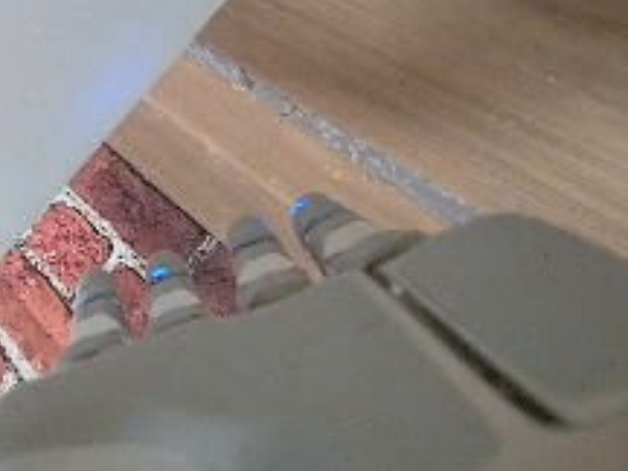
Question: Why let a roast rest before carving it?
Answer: Resting lets the juices settle so the meat stays moister when it's cut.

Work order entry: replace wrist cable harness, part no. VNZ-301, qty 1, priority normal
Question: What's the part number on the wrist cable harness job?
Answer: The part number is VNZ-301.

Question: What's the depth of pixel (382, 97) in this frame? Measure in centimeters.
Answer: 24.5

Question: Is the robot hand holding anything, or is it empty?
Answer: No held object is visible in the hand.

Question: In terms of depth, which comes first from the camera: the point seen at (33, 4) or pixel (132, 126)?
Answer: point seen at (33, 4)

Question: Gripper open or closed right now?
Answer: Looks open, fingers extended

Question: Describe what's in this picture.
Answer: A grey robotic hand with ridged fingers is seen up close against a wood-grain surface, with a patch of red brick pattern and a plain pale surface to the left.

